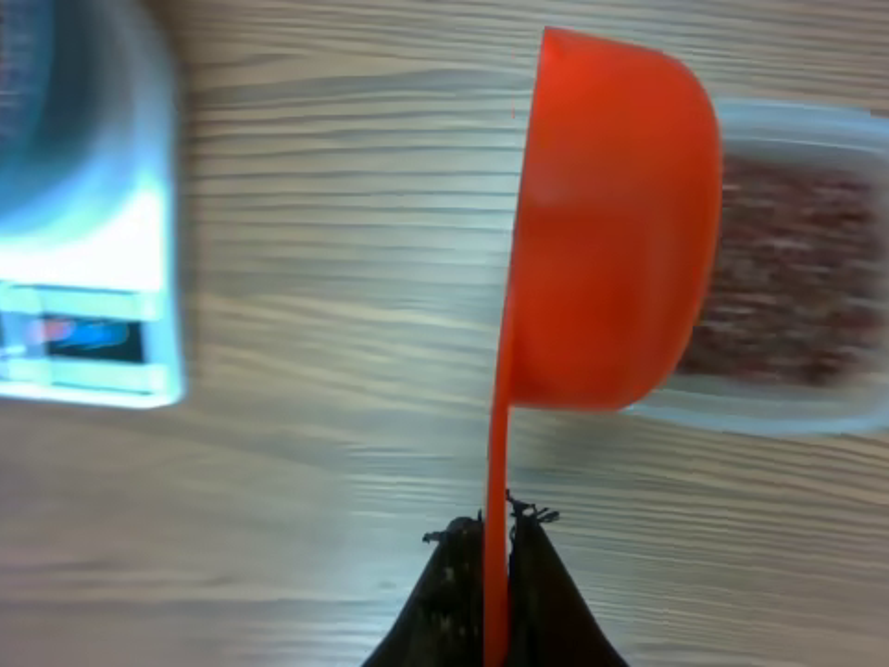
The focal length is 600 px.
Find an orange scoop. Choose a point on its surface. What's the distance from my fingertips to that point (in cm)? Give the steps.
Where the fingertips would meet: at (508, 551), depth: about 9.5 cm
Orange scoop: at (619, 188), depth: about 9.1 cm
Ahead = object depth - fingertip depth = 9.1 - 9.5 = -0.4 cm
Right of the fingertips: about 1.7 cm
Down from the fingertips: about -5.7 cm
Total distance = sqrt(ahead^2 + right^2 + down^2) = sqrt((-0.4)^2 + 1.7^2 + (-5.7)^2) = 6.0 cm
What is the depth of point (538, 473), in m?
0.312
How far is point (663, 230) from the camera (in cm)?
9.2
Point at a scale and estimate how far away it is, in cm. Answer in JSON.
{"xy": [52, 327], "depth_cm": 30.0}
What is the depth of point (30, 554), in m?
0.344
